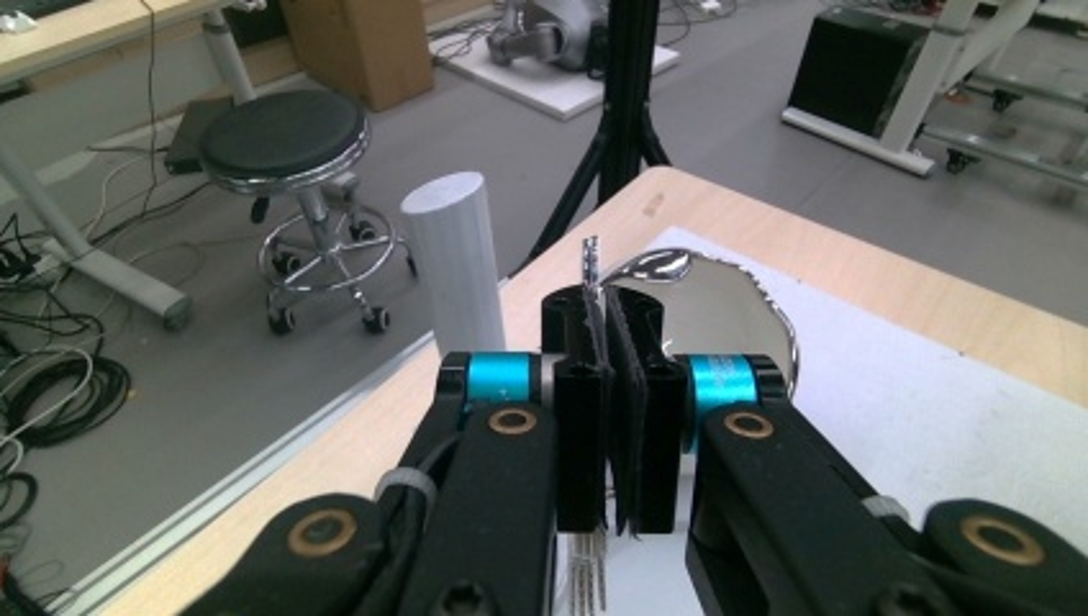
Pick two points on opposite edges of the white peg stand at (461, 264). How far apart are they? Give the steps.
Actual size ≈ 1.8 cm
Endpoints: (419, 270), (493, 260)
Size in the image = sqrt((493 - 419)^2 + (270 - 260)^2) = 75 px
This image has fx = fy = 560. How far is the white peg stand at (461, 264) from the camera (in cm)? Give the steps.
Depth = focal length * actual size / size in the image = 560 * 1.8 / 75 = 13.4 cm
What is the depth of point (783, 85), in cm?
218.3
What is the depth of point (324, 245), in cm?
129.3
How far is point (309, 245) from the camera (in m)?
1.344
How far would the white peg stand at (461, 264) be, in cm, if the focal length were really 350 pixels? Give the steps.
Depth = focal length * actual size / size in the image = 350 * 1.8 / 75 = 8.4 cm
